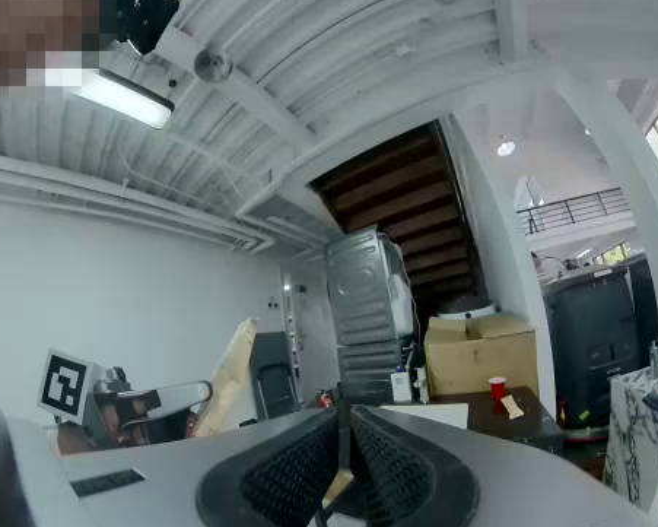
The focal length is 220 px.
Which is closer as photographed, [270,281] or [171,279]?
[171,279]

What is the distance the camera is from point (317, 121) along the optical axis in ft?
5.772

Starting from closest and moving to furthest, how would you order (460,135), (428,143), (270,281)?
(460,135)
(428,143)
(270,281)

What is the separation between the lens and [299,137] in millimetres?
1677

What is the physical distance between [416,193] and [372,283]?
1.216 meters

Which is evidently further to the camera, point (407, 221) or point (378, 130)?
point (407, 221)

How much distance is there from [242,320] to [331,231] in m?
1.699

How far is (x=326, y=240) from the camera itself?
10.352 feet

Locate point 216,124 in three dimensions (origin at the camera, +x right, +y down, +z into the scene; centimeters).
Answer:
(-89.2, -111.1, 156.3)

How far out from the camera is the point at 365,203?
2.320 m

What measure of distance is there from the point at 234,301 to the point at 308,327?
1.204 meters

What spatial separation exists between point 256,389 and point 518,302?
2535 mm

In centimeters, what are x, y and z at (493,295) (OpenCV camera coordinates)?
(174.4, 29.8, 196.0)

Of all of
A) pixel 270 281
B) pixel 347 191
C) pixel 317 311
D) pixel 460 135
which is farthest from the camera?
pixel 317 311

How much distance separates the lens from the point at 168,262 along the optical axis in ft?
7.036

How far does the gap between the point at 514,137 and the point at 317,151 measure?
606.0 cm

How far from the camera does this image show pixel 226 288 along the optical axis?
2.577 m

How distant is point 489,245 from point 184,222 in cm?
290.8

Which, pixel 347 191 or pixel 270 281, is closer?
pixel 347 191

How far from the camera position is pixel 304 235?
2956 millimetres

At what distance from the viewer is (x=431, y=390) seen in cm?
96.1

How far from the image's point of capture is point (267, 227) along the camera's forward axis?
8.247 ft

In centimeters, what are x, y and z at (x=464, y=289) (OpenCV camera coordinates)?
(184.0, 32.0, 266.4)
